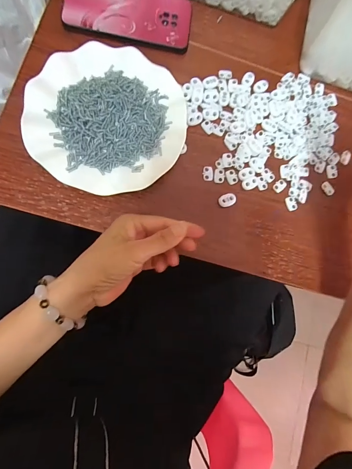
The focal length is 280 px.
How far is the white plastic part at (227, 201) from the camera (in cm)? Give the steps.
Edges: (217, 200), (236, 200)
Real size ≈ 2.4 cm
Size in pixels = 236 − 217 = 19 px
Distance from the camera = focal length × real size / size in pixels = 280 × 2.4 / 19 = 35.4 cm
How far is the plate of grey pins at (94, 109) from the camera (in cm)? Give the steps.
Edges: (21, 118), (186, 118)
Real size ≈ 20.2 cm
Size in pixels = 186 − 21 = 165 px
Distance from the camera = focal length × real size / size in pixels = 280 × 20.2 / 165 = 34.3 cm
